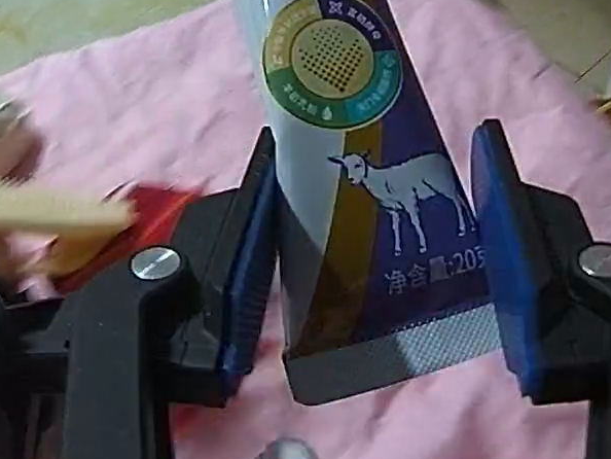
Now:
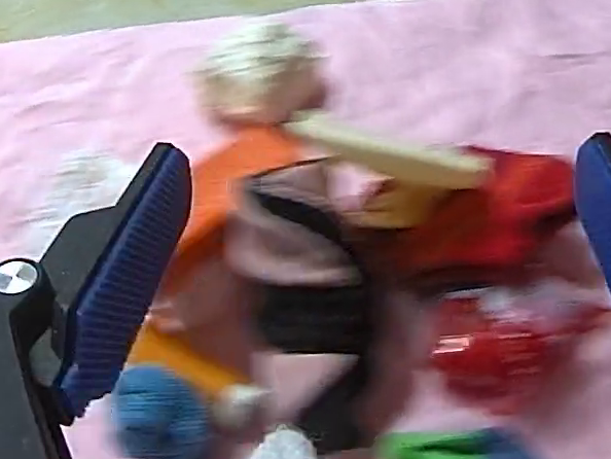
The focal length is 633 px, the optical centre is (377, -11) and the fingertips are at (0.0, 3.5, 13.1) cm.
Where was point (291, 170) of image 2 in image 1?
out of view
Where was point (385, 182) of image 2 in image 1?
[53, 235]
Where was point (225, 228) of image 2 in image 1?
out of view
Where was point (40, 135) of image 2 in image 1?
out of view
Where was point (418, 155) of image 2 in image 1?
[42, 215]
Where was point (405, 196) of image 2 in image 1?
[64, 246]
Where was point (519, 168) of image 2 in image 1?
[172, 204]
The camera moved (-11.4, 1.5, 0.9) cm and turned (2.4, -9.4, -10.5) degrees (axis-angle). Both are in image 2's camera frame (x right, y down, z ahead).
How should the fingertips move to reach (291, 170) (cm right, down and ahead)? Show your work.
In image 1: out of view, so can't triangulate
Depth by eye ≈ 20.1 cm
Right of the camera ≈ -2.8 cm
Down from the camera ≈ 6.0 cm
Offset = (right, down, depth) − fingertips = (-2.8, 6.0, 20.1) − (0.0, 3.5, 13.1) = (-2.8, 2.5, 7.0) cm
If I closed now, would that point be between the fingertips? no
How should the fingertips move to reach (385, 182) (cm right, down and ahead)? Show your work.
In image 1: (53, 235)
Lens distortion: too large to triangulate
Depth by eye ≈ 22.0 cm
Right of the camera ≈ 0.3 cm
Down from the camera ≈ 6.9 cm
Offset = (right, down, depth) − fingertips = (0.3, 6.9, 22.0) − (0.0, 3.5, 13.1) = (0.3, 3.4, 8.9) cm
If I closed now, would that point be between the fingertips? no
